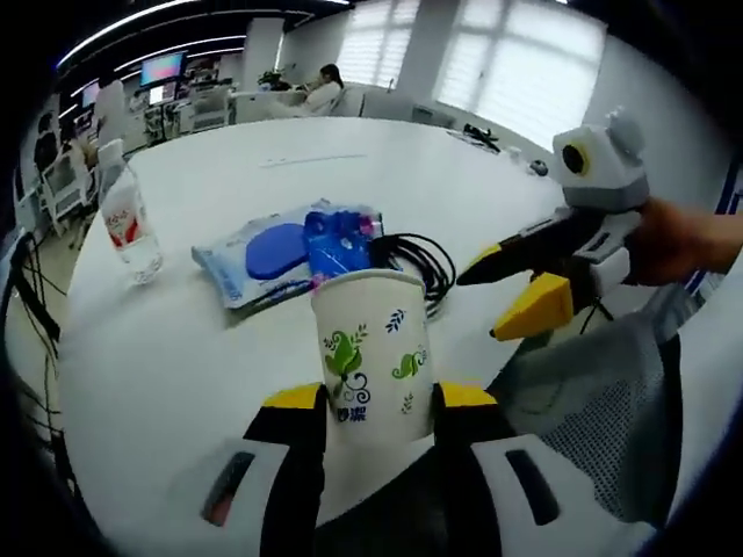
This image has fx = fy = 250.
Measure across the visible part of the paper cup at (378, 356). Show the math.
Physical size ≈ 5.1 cm
Opposite edges: (323, 362), (428, 351)
Apparent size = √((428 − 323)² + (362 − 351)²) = 106 px
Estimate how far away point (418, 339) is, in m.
0.112
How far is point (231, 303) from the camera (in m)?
0.204
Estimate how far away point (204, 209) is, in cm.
32.5
